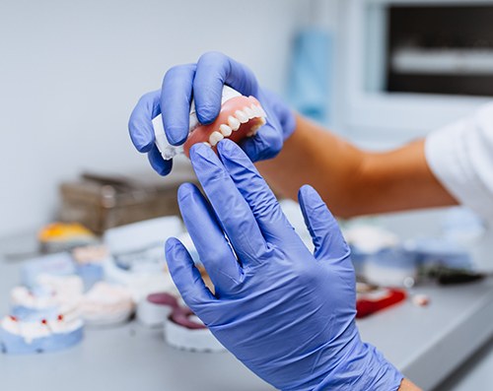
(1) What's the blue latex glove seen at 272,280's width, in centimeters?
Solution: 11.0 cm
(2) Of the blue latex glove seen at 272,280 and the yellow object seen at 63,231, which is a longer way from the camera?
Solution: the yellow object
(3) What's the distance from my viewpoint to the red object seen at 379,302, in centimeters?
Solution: 98.4 cm
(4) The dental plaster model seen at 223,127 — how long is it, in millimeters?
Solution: 80 mm
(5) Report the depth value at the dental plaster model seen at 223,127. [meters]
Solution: 0.810 m
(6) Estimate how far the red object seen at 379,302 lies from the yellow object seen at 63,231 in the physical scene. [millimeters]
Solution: 358 mm
